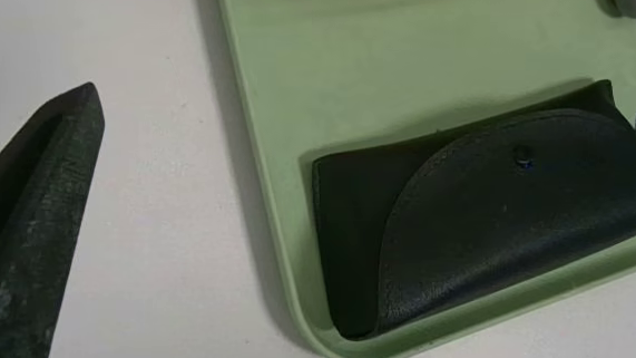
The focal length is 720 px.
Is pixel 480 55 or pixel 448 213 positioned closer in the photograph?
pixel 448 213

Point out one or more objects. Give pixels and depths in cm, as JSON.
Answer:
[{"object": "green tray", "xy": [312, 54], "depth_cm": 30.1}, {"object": "black pouch", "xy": [490, 214], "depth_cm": 28.5}]

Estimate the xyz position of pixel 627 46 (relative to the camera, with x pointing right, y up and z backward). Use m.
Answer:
(0.158, 0.068, -0.364)

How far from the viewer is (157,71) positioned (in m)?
0.28

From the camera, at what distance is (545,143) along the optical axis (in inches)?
11.95

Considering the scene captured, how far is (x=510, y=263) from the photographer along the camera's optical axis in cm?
28.7

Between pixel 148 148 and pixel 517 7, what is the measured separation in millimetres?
187

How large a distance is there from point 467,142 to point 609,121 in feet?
0.25

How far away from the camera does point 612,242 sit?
0.32 m

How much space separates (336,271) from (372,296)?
0.02 meters

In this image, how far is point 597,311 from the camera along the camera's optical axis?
13.80 inches

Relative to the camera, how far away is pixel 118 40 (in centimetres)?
27.4

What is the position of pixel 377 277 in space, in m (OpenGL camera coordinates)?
(0.022, -0.036, -0.270)

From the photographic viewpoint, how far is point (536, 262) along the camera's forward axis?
0.29 metres

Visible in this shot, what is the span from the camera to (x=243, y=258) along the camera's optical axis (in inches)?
11.37

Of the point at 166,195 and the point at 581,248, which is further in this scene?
the point at 581,248

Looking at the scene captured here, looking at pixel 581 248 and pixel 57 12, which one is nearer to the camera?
pixel 57 12

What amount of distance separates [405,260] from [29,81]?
0.15 m
